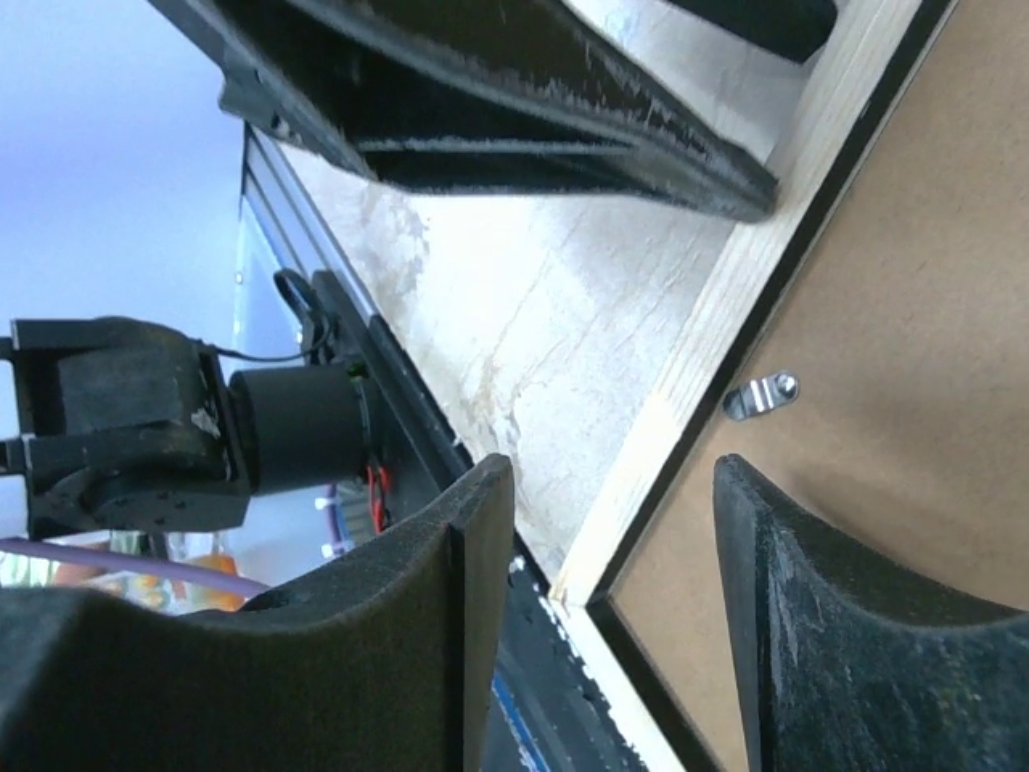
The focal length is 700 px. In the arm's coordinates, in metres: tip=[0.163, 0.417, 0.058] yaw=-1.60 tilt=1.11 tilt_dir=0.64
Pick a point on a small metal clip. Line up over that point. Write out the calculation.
Small metal clip: pixel (761, 394)
Spot straight below the gripper: (735, 448)
Offset right in the picture ≈ 0.010 m
Offset up in the picture ≈ 0.014 m
Picture right, in the arm's axes = (cos(yaw), sin(yaw)) = (cos(-1.60), sin(-1.60)) = (-0.029, -1.000)
Picture up, in the arm's axes = (-sin(yaw), cos(yaw)) = (1.000, -0.029)
Move = offset right * picture right + offset up * picture up = 0.010 * (-0.029, -1.000) + 0.014 * (1.000, -0.029) = (0.014, -0.010) m
Goal = tip + move = (0.163, 0.417) + (0.014, -0.010) = (0.177, 0.407) m
Length of the move = sqrt(0.014^2 + (-0.010)^2) = 0.017 m
Lined up before the move (within 0.02 m)? 0.017 < 0.02, so yes
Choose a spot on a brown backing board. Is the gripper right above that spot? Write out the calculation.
Brown backing board: pixel (1026, 333)
Spot straight below the gripper: (735, 448)
Offset right in the picture ≈ 0.066 m
Offset up in the picture ≈ 0.029 m
Picture right, in the arm's axes = (cos(yaw), sin(yaw)) = (cos(-1.60), sin(-1.60)) = (-0.029, -1.000)
Picture up, in the arm's axes = (-sin(yaw), cos(yaw)) = (1.000, -0.029)
Move = offset right * picture right + offset up * picture up = 0.066 * (-0.029, -1.000) + 0.029 * (1.000, -0.029) = (0.027, -0.067) m
Goal = tip + move = (0.163, 0.417) + (0.027, -0.067) = (0.190, 0.350) m
Length of the move = sqrt(0.027^2 + (-0.067)^2) = 0.072 m
Lined up (within 0.02 m)? 0.072 >= 0.02, so no
